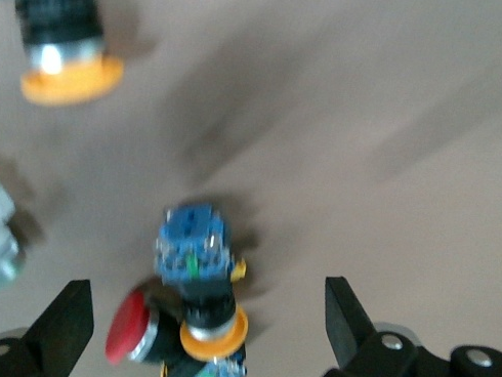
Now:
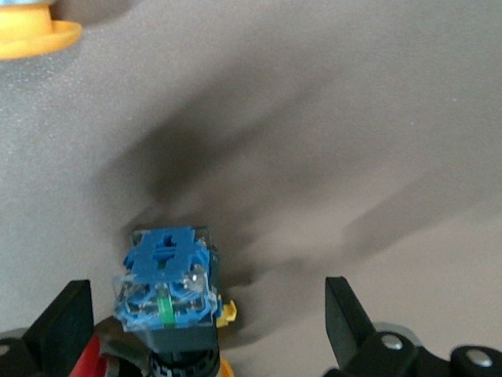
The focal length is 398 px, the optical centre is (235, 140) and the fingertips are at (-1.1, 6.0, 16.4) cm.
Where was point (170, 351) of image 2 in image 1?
[197, 296]
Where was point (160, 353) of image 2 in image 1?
[190, 299]
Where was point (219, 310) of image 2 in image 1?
[232, 266]
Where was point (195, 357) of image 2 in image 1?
[216, 300]
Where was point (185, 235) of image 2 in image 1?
[204, 210]
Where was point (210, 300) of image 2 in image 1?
[224, 258]
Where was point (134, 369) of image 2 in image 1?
[171, 318]
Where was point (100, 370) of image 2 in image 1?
[145, 317]
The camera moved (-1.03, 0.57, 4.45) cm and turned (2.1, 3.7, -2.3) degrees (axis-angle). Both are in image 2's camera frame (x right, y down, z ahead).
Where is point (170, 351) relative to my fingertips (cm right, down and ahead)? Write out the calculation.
In image 1: (197, 296)
Lens distortion: small
Corrected for the turn = (197, 296) rotated by (-2.1, -3.7, 2.3) degrees = (163, 312)
Parallax in y = 312 - 351 = -39 px
Pixels from centre = 312 - 140 = 172 px
Depth = (focal length × move down - pixels from centre × move ahead) / parallax = (398 × 0.57 - 172 × 4.45) / (-39) = (226.86 - 765.4) / (-39) = -538.54 / (-39) = 13.8 cm
Right of the camera = (x - centre x) × depth / focal length = (170 - 235) × 13.8 / 398 = -2.3 cm
Down from the camera = (y - centre y) × depth / focal length = (351 - 140) × 13.8 / 398 = 7.3 cm
From the fingertips = (right, down, depth) - fingertips = (-2.3, 7.3, 13.8) - (-1.1, 6.0, 16.4) = (-1.2, 1.3, -2.6) cm
If I closed now, would that point be between the fingertips? maybe
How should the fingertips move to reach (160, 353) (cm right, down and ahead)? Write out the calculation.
In image 1: (190, 299)
Lens distortion: small
Corrected for the turn = (190, 299) rotated by (-2.1, -3.7, 2.3) degrees = (156, 315)
Parallax in y = 315 - 353 = -38 px
Pixels from centre = 315 - 140 = 175 px
Depth = (focal length × move down - pixels from centre × move ahead) / parallax = (398 × 0.57 - 175 × 4.45) / (-38) = (226.86 - 778.75) / (-38) = -551.89 / (-38) = 14.5 cm
Right of the camera = (x - centre x) × depth / focal length = (160 - 235) × 14.5 / 398 = -2.7 cm
Down from the camera = (y - centre y) × depth / focal length = (353 - 140) × 14.5 / 398 = 7.8 cm
From the fingertips = (right, down, depth) - fingertips = (-2.7, 7.8, 14.5) - (-1.1, 6.0, 16.4) = (-1.6, 1.8, -1.9) cm
If I closed now, would that point be between the fingertips? maybe
